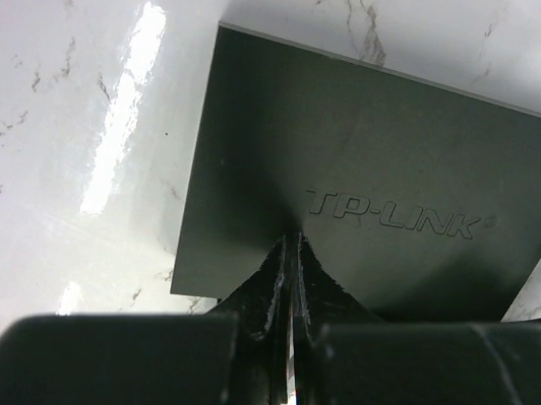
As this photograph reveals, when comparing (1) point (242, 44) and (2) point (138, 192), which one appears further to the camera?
(2) point (138, 192)

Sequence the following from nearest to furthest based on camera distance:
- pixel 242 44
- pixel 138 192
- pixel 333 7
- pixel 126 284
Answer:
pixel 242 44 → pixel 333 7 → pixel 138 192 → pixel 126 284

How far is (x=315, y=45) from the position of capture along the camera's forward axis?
0.144 metres

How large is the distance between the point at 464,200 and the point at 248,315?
11.3cm

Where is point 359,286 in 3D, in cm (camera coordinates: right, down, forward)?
(3.8, 3.6, 16.9)

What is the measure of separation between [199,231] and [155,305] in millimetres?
64

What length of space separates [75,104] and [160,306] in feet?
0.318

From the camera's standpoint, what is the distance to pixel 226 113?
126mm

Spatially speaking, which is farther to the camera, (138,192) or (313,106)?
(138,192)

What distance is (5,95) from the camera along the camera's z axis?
140 mm

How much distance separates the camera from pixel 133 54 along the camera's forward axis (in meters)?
0.138

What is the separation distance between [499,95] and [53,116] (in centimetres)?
17.5

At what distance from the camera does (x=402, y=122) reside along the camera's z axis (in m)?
0.135

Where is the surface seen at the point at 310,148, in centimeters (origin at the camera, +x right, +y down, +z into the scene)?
(1.4, -1.8, 13.5)

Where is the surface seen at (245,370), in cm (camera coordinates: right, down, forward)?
(-0.3, 1.9, 4.4)

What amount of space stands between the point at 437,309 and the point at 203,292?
0.107m

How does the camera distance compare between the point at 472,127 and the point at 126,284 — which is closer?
the point at 472,127

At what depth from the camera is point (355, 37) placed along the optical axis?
0.144 metres

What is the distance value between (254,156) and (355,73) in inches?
1.66

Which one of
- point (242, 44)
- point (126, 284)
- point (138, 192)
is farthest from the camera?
point (126, 284)

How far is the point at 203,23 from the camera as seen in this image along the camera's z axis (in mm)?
136

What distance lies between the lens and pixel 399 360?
0.031m

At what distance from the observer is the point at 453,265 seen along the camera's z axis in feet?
0.556
